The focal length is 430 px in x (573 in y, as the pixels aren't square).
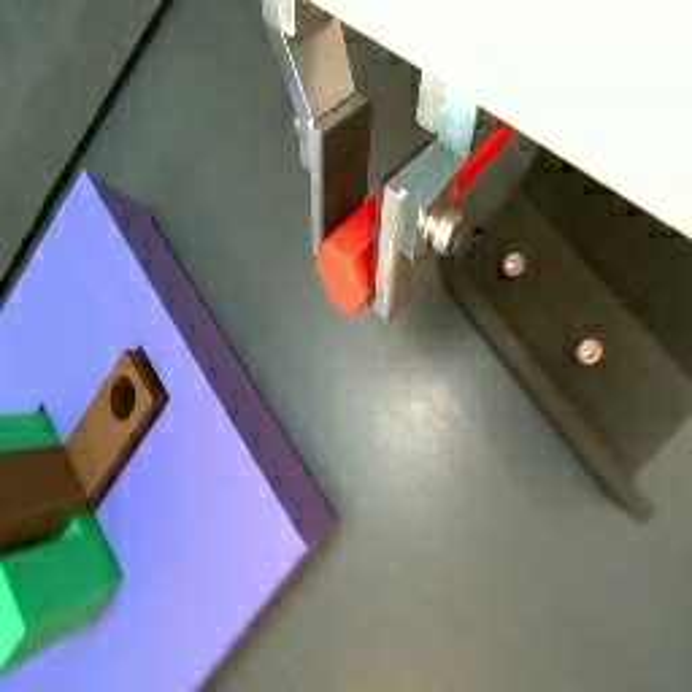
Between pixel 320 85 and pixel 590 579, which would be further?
pixel 590 579

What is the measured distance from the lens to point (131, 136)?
33.3 centimetres

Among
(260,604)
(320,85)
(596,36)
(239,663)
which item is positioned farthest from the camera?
(239,663)

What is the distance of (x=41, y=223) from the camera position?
0.358m

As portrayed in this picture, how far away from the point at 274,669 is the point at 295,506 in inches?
3.93

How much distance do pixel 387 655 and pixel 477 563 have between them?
6.7cm

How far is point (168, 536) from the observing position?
0.772 ft

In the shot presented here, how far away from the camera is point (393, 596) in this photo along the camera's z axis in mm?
248

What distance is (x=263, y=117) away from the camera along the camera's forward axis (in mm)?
296

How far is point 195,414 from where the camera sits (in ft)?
0.771

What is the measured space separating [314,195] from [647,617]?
0.223m

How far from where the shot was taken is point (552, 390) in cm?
18.6

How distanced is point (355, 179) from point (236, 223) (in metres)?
0.165

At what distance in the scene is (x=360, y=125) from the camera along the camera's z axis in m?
0.144

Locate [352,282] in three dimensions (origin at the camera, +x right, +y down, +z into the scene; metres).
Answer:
(0.005, -0.017, 0.146)

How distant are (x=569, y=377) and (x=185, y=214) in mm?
265

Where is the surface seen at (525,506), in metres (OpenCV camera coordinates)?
(0.102, 0.064, 0.229)

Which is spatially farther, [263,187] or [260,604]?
[263,187]

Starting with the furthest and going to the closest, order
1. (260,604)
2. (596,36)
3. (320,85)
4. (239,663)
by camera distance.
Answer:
(239,663), (260,604), (320,85), (596,36)

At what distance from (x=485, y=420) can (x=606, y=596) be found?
8.8 cm

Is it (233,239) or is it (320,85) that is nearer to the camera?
(320,85)

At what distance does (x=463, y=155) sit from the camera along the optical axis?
0.356ft

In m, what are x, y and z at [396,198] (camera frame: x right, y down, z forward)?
(0.016, -0.031, 0.118)
